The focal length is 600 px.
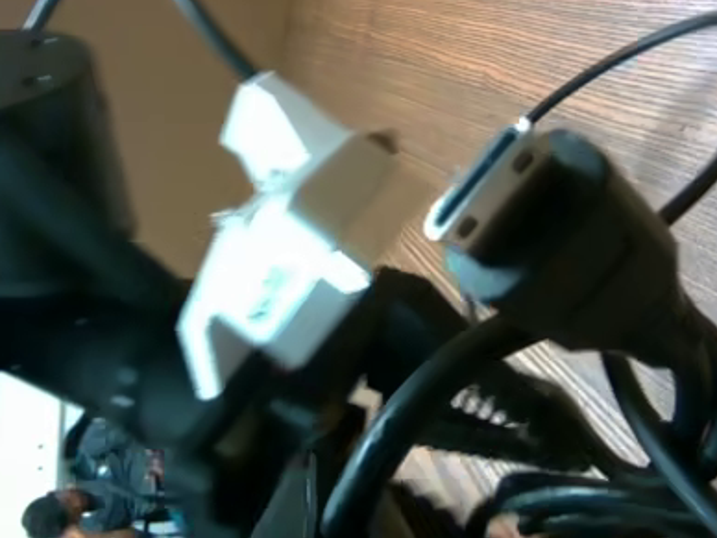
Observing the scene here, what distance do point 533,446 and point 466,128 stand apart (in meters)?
0.278

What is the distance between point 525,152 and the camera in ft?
0.331

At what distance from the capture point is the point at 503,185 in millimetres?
102

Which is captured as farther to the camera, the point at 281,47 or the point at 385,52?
the point at 281,47

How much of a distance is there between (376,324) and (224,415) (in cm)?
5.4

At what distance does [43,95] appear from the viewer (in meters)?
0.152

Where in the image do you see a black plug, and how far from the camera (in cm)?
(536, 196), 10.1 cm

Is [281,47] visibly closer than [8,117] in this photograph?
No

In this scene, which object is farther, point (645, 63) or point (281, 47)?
point (281, 47)

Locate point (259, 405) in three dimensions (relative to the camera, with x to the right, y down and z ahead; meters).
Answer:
(-0.028, 0.038, 0.166)

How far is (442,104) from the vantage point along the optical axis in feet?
1.474

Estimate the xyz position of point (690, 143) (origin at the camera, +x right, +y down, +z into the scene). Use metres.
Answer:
(0.147, -0.056, 0.272)

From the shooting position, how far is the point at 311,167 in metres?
0.127

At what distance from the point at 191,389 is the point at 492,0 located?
0.341 m

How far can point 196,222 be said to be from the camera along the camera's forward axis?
87.3 centimetres

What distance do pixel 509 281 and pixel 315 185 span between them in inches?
1.77

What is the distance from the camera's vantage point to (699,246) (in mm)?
265

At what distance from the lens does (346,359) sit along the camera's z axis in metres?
0.174
